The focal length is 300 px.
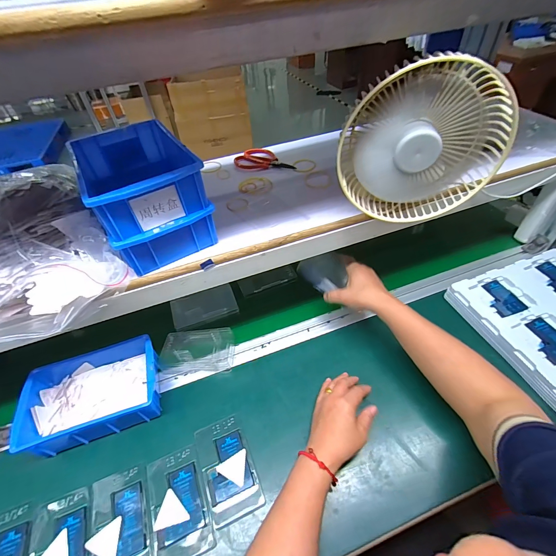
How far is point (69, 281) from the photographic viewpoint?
373 millimetres

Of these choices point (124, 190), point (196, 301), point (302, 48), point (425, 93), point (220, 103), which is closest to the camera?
point (302, 48)

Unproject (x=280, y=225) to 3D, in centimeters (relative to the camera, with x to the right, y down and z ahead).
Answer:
(0.3, -8.1, 45.6)

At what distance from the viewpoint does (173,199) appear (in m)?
0.357

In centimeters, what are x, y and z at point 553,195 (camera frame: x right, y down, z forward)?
(58.1, -17.4, 62.9)

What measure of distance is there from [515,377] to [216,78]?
2488 millimetres

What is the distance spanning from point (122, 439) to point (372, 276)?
0.495 meters

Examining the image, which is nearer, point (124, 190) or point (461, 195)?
point (124, 190)

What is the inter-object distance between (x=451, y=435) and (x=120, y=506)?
0.478 m

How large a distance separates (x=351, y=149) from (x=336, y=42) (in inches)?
5.33

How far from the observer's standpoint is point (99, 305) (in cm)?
37.1

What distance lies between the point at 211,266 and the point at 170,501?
328 mm

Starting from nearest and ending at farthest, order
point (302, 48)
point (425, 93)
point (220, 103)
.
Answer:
point (302, 48) < point (425, 93) < point (220, 103)

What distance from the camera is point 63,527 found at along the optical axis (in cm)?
39.9

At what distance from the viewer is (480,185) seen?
38.7 cm

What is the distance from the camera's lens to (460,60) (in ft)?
1.059

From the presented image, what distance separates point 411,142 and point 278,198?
21.7 centimetres

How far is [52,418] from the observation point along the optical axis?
0.471 meters

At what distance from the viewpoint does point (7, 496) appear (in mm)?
437

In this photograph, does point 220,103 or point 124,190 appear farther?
point 220,103

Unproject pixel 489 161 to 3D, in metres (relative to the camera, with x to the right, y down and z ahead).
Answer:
(0.272, -0.149, 0.383)

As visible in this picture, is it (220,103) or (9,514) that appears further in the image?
(220,103)

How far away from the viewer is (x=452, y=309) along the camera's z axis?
61.1 cm
